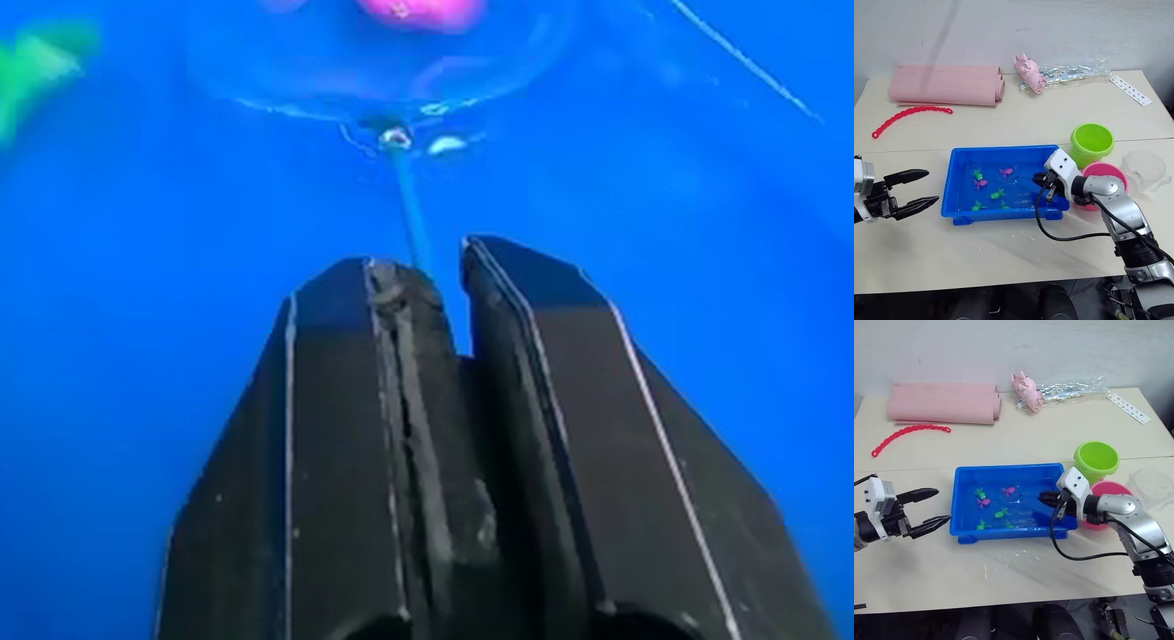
3D dist the point at (548, 473) to the point at (567, 441) (cm) = 0.2
distance camera to the point at (46, 331) (cm) = 15.5
depth at the point at (510, 360) (cm) = 7.2
how much farther the point at (35, 273) is than the point at (548, 473) (cm) = 9.4
estimated 3D distance, the point at (35, 273) to the point at (326, 401) (cm) = 10.6
